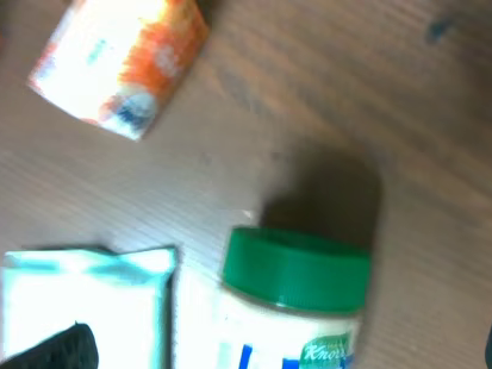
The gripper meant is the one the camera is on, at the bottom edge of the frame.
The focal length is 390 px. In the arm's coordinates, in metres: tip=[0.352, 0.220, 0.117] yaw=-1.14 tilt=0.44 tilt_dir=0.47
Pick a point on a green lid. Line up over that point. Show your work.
Green lid: pixel (294, 269)
Going straight down, the gripper lands at: (288, 303)
Gap right in the image ≈ 0.003 m
Gap up in the image ≈ 0.013 m
Image right, in the arm's axes = (cos(yaw), sin(yaw)) = (cos(-1.14), sin(-1.14)) = (0.418, -0.909)
Image up, in the arm's axes = (-sin(yaw), cos(yaw)) = (0.909, 0.418)
Move = gap right × image right + gap up × image up = 0.003 × (0.418, -0.909) + 0.013 × (0.909, 0.418) = (0.013, 0.003) m
New position = tip + move = (0.352, 0.220) + (0.013, 0.003) = (0.365, 0.223) m
Length of the move = √(0.013² + 0.003²) = 0.013 m
Lined up already (within 0.02 m)? 0.013 < 0.02, so yes
